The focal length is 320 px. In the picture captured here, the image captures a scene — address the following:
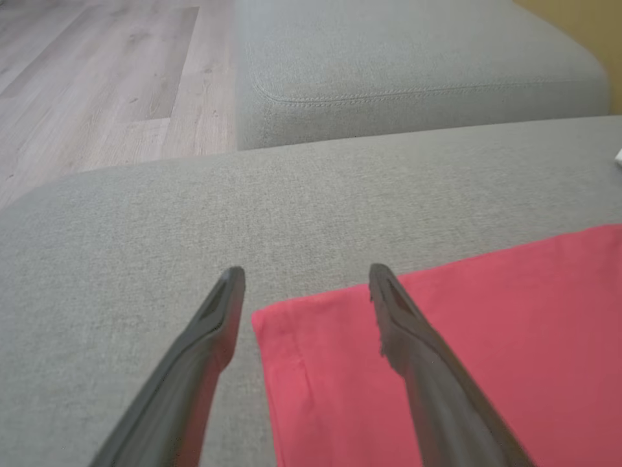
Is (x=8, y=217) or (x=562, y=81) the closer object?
(x=8, y=217)

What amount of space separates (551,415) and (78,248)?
278 millimetres

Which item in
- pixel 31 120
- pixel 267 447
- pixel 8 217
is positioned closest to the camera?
pixel 267 447

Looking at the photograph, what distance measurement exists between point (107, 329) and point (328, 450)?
0.423 feet

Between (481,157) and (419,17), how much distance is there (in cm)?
36.7

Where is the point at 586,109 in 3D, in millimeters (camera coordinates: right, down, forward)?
(403, -182, 458)

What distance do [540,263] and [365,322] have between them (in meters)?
0.11

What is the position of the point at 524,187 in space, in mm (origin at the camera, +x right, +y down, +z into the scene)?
(151, -33, 223)

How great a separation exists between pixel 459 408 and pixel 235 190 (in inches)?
8.27

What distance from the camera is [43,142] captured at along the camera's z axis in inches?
37.48

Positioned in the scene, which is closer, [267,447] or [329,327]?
[267,447]

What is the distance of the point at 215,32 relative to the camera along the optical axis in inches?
61.25

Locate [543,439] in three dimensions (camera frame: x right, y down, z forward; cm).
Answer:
(9.4, 8.4, 12.1)

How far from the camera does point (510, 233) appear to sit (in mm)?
192

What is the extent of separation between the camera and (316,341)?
0.492 feet

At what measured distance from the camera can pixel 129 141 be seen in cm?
94.4

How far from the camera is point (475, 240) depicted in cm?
19.0

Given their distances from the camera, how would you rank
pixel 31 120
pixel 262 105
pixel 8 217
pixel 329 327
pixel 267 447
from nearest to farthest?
pixel 267 447, pixel 329 327, pixel 8 217, pixel 262 105, pixel 31 120

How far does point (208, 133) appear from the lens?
969 millimetres

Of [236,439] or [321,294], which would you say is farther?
[321,294]

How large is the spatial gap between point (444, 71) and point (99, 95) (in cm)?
123.2

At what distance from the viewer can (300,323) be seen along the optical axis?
156 mm

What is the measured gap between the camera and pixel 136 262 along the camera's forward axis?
7.68 inches
